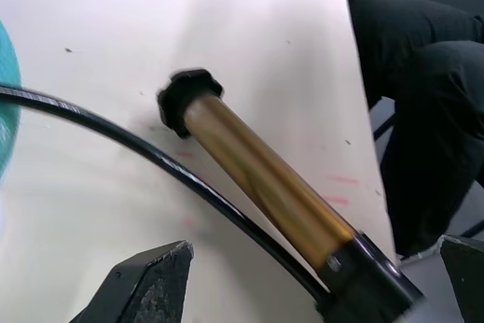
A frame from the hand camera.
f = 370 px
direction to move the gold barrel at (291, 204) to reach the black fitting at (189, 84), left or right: left
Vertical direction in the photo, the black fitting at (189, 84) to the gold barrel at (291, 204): down.
